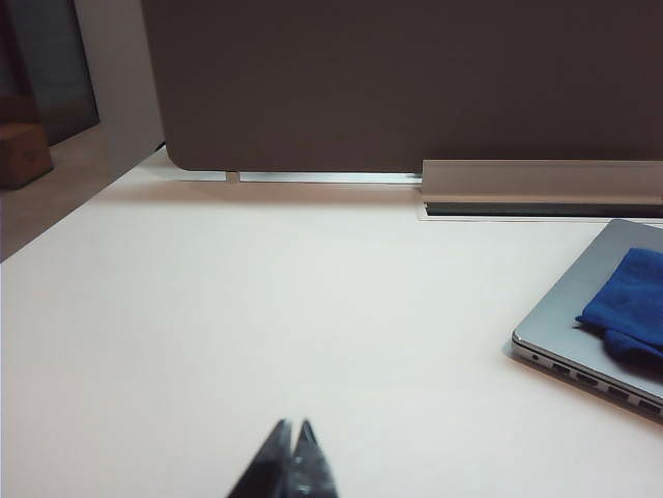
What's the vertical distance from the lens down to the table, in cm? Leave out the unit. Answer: 26.6
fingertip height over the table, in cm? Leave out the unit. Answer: 18.9
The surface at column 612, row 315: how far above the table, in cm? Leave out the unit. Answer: 3.5
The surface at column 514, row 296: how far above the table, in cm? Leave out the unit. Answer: 0.0
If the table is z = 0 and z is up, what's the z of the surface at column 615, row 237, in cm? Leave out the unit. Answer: 2.1
